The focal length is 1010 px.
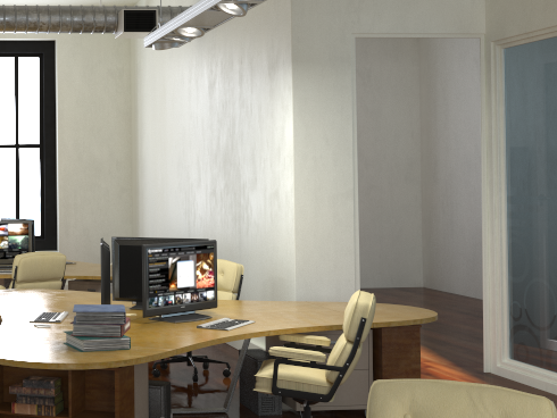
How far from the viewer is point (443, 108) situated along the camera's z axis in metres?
16.6

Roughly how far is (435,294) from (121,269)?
29.6 ft

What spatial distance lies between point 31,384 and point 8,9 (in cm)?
640

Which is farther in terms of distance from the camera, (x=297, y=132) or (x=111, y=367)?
(x=297, y=132)

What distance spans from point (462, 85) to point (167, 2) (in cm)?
493

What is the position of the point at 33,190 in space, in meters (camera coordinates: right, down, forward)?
(-5.60, -0.41, 23.11)

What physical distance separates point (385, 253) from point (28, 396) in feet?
38.6

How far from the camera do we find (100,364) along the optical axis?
18.2ft

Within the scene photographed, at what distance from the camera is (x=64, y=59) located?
50.2ft

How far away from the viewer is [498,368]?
32.0ft

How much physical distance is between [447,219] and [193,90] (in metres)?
5.76

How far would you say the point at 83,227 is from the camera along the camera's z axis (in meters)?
15.5

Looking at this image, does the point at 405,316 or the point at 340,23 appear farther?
the point at 340,23

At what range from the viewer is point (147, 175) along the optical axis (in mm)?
14687

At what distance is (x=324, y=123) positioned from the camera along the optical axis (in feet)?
30.5

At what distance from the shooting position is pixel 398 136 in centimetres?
1716

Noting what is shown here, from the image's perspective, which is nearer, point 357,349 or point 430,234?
point 357,349

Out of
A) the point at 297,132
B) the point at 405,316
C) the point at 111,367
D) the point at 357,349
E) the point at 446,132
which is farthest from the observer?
the point at 446,132

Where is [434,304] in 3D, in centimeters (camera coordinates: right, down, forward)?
(203, 130, 1494)

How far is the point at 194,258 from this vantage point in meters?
7.48

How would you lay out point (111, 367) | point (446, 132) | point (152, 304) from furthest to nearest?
point (446, 132) → point (152, 304) → point (111, 367)

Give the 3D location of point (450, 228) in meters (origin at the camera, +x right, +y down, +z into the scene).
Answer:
(2.48, 0.28, 16.48)

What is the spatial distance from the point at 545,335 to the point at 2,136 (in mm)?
15990
